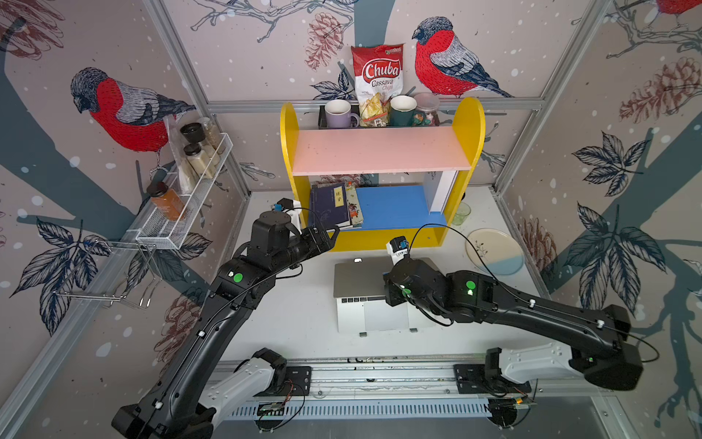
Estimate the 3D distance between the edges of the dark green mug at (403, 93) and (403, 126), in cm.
10.5
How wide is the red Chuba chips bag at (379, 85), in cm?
17.3
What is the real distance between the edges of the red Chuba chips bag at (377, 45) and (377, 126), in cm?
23.2
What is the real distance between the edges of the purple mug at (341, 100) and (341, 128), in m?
0.09
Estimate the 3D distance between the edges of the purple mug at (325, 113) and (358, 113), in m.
0.10
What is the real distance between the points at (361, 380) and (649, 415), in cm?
70.6
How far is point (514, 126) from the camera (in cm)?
105.1
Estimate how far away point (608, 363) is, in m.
0.41
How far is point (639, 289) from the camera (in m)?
0.66
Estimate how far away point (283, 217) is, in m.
0.50
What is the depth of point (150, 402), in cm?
37.0
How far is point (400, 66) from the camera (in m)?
0.84
